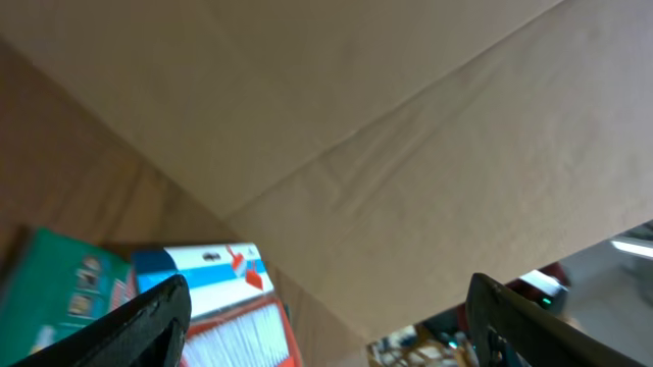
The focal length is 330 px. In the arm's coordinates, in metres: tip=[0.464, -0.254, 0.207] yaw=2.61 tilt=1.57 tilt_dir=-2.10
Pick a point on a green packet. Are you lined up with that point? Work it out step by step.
Green packet: pixel (68, 284)
Spot straight below the gripper: below the image
Gap right in the image ≈ -0.041 m
Gap up in the image ≈ 0.100 m
Image right, in the arm's axes = (cos(yaw), sin(yaw)) = (cos(2.61), sin(2.61)) = (-0.862, 0.507)
Image up, in the arm's axes = (-sin(yaw), cos(yaw)) = (-0.507, -0.862)
Move = gap right × image right + gap up × image up = -0.041 × (-0.862, 0.507) + 0.100 × (-0.507, -0.862) = (-0.015, -0.107) m
New position = tip + move = (0.464, -0.254) + (-0.015, -0.107) = (0.449, -0.361) m
Length of the move = √((-0.015)² + (-0.107)²) = 0.108 m
Lined up (within 0.02 m)? 0.108 ≥ 0.02, so no
